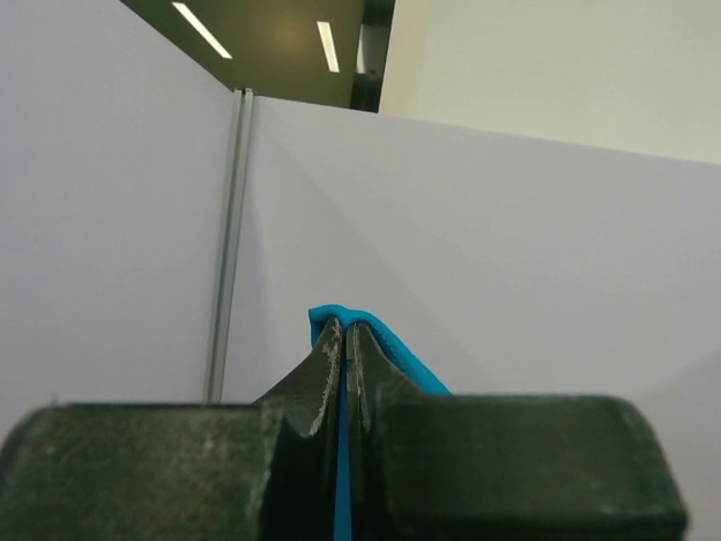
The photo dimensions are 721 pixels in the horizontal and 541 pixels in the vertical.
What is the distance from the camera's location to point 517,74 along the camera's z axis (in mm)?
916

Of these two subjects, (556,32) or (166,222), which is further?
(556,32)

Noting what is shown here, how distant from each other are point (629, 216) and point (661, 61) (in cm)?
37.1

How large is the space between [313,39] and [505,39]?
1.076 meters

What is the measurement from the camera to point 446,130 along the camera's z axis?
0.749 m

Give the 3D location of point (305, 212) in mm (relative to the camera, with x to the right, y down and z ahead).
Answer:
(-95, -101, 789)

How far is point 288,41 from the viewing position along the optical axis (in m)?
1.789

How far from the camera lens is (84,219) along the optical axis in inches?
19.08

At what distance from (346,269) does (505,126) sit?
1.498 feet

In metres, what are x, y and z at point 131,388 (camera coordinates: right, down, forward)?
(-0.310, 0.160, 0.605)

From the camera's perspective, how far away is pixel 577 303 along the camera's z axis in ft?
2.569

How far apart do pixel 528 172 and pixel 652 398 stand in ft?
1.507

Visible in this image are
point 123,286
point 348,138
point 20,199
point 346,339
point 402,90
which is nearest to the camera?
point 346,339

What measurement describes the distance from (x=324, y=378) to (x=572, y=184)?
2.514 feet

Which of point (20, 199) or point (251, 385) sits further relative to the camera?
point (251, 385)

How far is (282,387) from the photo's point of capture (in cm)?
9.0

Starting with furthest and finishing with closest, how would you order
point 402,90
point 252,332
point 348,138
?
point 402,90 → point 252,332 → point 348,138

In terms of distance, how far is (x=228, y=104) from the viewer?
31.37 inches

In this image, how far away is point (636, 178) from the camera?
743 millimetres

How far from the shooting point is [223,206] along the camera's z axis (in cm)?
79.9

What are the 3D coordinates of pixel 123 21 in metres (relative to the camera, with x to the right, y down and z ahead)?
(-0.269, -0.282, 0.508)

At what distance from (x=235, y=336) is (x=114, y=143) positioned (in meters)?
0.420

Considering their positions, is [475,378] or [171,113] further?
[475,378]
